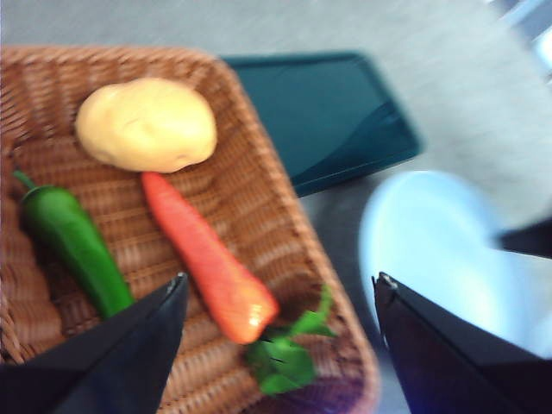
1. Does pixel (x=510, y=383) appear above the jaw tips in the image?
no
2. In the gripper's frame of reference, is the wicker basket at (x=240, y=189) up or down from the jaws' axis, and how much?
2.4 centimetres down
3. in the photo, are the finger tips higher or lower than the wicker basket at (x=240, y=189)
lower
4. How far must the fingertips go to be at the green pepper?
16.9 centimetres
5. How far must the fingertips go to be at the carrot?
13.9 centimetres
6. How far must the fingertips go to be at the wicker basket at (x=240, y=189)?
18.9 centimetres
